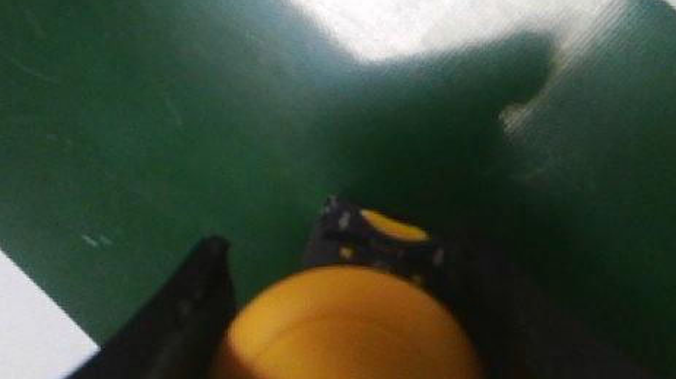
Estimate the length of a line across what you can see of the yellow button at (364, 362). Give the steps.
Actual span ≈ 3.3 cm
Endpoints: (215, 362), (478, 362)
Apparent span = 478 − 215 = 263 px
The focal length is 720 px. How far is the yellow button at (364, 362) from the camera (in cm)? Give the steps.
Distance from the camera = focal length × actual span ÷ apparent span = 720 × 3.3 ÷ 263 = 9.0 cm
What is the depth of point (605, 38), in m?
0.161
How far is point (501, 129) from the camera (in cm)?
16.4
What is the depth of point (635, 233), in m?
0.160
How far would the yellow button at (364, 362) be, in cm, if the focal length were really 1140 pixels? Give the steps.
Distance from the camera = focal length × actual span ÷ apparent span = 1140 × 3.3 ÷ 263 = 14.3 cm
